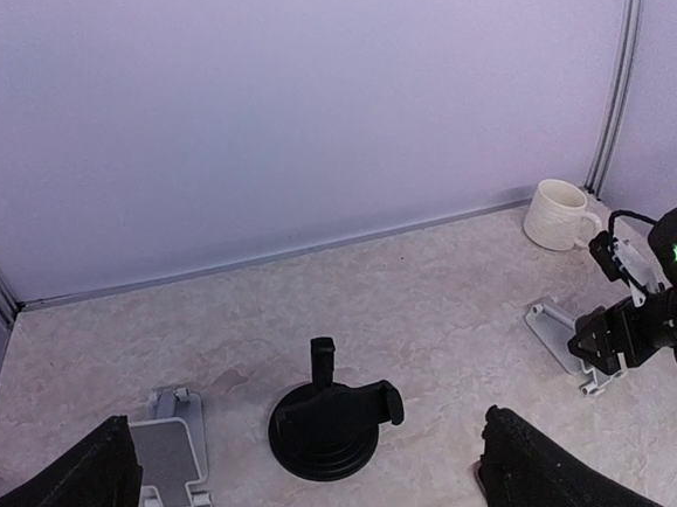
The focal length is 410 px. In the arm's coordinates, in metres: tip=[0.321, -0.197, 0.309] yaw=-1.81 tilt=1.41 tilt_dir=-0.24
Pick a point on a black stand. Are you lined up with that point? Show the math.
Black stand: at (324, 423)
Spot straight below the gripper: below the picture
Gap right in the picture ≈ 0.007 m
Gap up in the picture ≈ 0.079 m
Picture right, in the arm's axes = (cos(yaw), sin(yaw)) = (cos(-1.81), sin(-1.81)) = (-0.237, -0.972)
Picture up, in the arm's axes = (-sin(yaw), cos(yaw)) = (0.972, -0.237)
Move = gap right · picture right + gap up · picture up = 0.007 · (-0.237, -0.972) + 0.079 · (0.972, -0.237) = (0.075, -0.026) m
Target = tip + move = (0.321, -0.197) + (0.075, -0.026) = (0.396, -0.223) m
Length of the move = √(0.075² + (-0.026)²) = 0.079 m
Lined up (within 0.02 m)? 0.079 ≥ 0.02, so no
